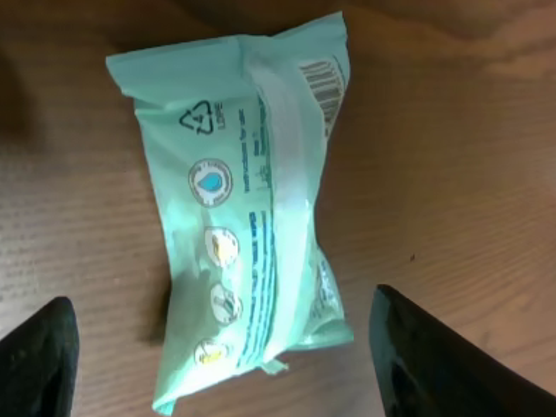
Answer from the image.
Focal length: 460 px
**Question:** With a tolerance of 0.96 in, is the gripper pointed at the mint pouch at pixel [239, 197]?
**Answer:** yes

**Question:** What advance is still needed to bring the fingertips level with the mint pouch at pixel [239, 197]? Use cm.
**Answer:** The mint pouch at pixel [239, 197] is 4.1 cm ahead.

